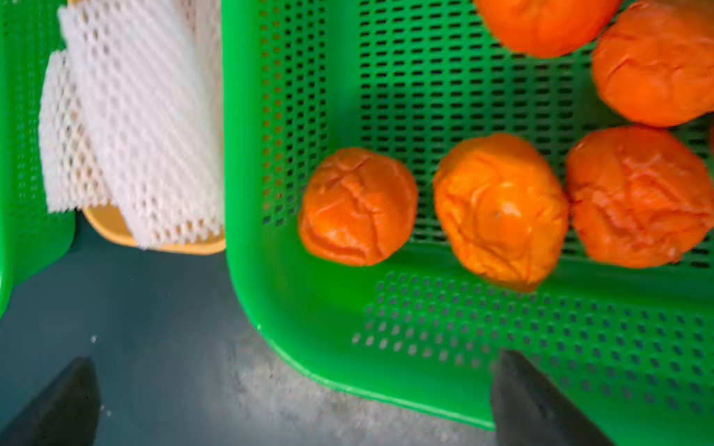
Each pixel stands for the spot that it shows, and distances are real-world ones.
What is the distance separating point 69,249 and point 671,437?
1.486 feet

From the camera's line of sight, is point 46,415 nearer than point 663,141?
Yes

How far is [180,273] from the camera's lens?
39.4 centimetres

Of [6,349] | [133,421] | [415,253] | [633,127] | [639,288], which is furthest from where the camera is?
[6,349]

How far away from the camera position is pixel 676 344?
0.258 meters

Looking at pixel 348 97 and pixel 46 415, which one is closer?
pixel 46 415

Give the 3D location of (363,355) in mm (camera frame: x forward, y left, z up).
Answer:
(256, -1, -59)

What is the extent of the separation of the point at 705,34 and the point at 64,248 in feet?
1.528

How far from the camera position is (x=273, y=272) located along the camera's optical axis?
10.56 inches

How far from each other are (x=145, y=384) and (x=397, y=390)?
0.280 m

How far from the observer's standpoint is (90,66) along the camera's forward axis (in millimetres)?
231

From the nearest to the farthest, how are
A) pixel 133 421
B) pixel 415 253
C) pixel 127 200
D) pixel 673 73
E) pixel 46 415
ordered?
pixel 46 415
pixel 673 73
pixel 127 200
pixel 415 253
pixel 133 421

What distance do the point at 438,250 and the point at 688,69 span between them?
0.522 feet

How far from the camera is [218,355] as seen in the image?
0.394 meters

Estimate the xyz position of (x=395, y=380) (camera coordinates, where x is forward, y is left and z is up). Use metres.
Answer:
(0.246, -0.015, -0.067)

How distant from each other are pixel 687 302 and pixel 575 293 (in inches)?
1.94

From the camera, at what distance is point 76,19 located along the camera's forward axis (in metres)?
0.224

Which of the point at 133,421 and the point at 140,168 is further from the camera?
the point at 133,421

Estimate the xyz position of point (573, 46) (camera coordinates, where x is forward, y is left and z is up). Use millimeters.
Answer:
(237, -104, 82)

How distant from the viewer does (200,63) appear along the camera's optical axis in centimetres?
24.7

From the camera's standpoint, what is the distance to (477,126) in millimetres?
299

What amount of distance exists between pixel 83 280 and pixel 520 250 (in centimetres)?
38.5

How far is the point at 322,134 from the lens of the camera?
30.8 centimetres
